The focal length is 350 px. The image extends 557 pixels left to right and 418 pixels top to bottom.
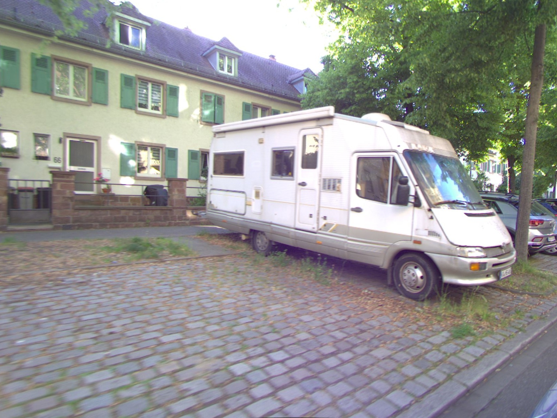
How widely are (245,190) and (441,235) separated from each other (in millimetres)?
4509

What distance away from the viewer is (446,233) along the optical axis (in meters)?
4.54

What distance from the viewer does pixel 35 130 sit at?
12938 mm

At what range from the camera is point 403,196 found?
184 inches

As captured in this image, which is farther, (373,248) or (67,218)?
(67,218)

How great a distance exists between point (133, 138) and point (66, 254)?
9618 millimetres

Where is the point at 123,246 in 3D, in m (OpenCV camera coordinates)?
(-3.16, 0.73, 7.22)

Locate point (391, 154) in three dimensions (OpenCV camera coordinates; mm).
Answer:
(1703, -795, 5119)

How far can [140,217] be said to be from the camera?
11.4 meters

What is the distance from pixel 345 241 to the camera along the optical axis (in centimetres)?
566

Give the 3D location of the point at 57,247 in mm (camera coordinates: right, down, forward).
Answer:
(-4113, 689, 6658)

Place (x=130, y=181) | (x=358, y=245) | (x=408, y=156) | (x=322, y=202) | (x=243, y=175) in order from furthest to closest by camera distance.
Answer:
1. (x=130, y=181)
2. (x=243, y=175)
3. (x=322, y=202)
4. (x=358, y=245)
5. (x=408, y=156)

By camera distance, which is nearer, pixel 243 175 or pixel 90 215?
pixel 243 175

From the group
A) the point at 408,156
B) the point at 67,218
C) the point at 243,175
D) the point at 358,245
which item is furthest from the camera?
the point at 67,218

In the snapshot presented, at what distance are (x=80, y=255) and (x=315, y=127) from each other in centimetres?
471

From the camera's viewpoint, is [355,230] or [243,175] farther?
[243,175]

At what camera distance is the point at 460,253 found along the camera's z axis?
4.41 meters

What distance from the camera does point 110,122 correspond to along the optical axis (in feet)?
47.4

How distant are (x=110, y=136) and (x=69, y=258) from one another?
378 inches

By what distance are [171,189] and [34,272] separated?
22.4 feet

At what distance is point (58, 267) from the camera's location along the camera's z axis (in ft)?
18.6

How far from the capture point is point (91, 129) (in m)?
14.0

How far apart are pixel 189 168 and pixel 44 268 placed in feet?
36.8
